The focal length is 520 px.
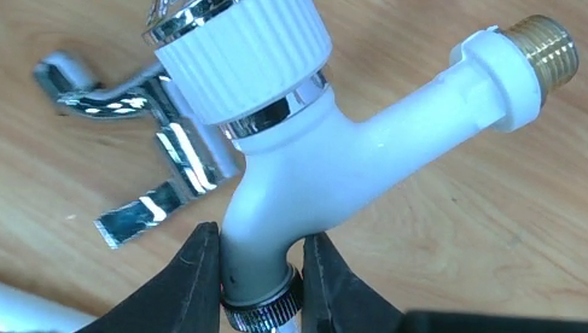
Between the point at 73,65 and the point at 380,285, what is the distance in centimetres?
15.6

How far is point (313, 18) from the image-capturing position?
11.4cm

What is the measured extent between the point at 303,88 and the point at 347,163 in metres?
0.023

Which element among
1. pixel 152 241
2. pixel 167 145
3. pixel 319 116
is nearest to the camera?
pixel 319 116

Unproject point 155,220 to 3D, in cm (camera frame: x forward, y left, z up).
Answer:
(20.5, 5.6, -2.2)

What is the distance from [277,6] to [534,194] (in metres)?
0.166

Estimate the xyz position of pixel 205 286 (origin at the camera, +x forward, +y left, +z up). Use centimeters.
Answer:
(9.7, 1.7, -2.3)

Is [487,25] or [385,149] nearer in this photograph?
[385,149]

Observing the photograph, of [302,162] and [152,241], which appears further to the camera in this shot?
[152,241]

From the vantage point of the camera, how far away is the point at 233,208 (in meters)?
0.129

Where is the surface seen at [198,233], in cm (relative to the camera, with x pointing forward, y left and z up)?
(12.6, 2.4, -1.6)

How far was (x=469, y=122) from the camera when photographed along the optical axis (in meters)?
0.133

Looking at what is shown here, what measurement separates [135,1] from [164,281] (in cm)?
15.4

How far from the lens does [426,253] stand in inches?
8.88

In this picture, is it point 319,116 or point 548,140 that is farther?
point 548,140

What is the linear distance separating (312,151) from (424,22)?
122 mm

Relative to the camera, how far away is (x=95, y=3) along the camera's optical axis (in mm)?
213

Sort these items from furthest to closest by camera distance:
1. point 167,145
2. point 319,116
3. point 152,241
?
point 152,241 → point 167,145 → point 319,116

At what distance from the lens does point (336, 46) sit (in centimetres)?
21.9

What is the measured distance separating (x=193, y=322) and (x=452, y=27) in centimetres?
18.1

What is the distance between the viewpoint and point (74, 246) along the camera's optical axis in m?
0.218

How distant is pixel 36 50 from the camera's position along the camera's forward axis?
213mm

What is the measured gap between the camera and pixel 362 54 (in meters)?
0.220
